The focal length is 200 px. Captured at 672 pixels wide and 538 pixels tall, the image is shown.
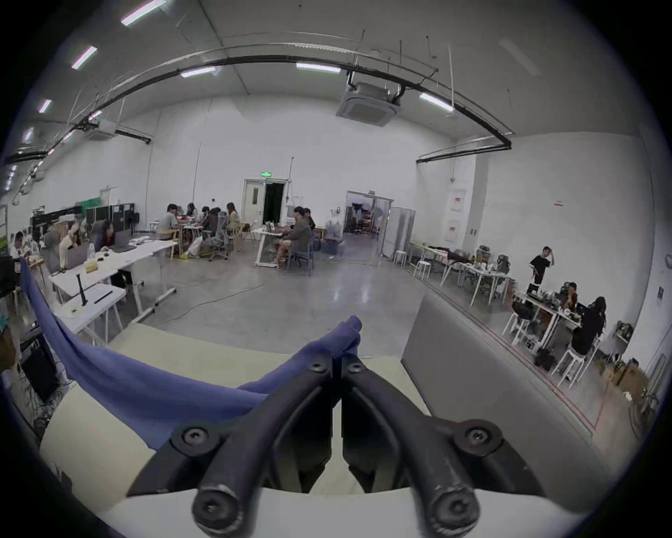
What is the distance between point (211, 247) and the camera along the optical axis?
158.91 inches

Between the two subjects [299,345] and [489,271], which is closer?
[299,345]

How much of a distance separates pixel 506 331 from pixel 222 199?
852.6 centimetres

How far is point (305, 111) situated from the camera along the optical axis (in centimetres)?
531.7

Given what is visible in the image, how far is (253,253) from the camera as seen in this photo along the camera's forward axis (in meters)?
4.931

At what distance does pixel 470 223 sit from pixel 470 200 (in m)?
0.843

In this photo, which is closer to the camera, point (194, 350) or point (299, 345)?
point (194, 350)

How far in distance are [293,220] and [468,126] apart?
275.54 inches

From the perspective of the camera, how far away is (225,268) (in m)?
3.613

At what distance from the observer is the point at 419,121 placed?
218.17 inches

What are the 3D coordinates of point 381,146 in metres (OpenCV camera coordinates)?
(1.614, -4.330, 6.079)

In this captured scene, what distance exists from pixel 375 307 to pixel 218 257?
368.6cm

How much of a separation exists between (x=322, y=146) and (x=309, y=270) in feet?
14.377

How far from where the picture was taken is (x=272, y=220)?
6.343 m

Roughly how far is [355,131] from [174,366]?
744.3 cm

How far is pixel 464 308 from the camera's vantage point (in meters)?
3.513

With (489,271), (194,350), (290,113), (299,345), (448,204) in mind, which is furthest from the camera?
(448,204)

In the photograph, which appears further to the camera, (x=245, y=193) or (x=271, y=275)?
(x=245, y=193)

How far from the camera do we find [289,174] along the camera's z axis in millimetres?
5982

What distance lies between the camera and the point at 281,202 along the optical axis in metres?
6.240

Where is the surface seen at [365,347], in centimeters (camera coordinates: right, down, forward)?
(33.6, 87.8, 211.2)

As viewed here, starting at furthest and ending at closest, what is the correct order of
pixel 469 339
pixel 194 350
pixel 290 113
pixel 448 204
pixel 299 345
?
pixel 448 204, pixel 290 113, pixel 299 345, pixel 194 350, pixel 469 339

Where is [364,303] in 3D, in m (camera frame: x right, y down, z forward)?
(0.476, 0.563, 3.233)
